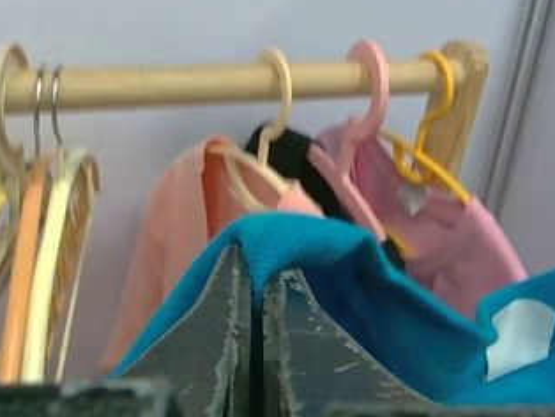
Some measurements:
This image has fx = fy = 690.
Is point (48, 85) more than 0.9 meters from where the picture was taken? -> nope
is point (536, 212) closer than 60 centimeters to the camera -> nope
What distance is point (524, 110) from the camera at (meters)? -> about 0.955 meters
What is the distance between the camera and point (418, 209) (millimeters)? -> about 615 millimeters
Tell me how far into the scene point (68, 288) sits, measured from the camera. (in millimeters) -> about 544 millimeters
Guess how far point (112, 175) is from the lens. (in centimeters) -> about 73.5 centimeters
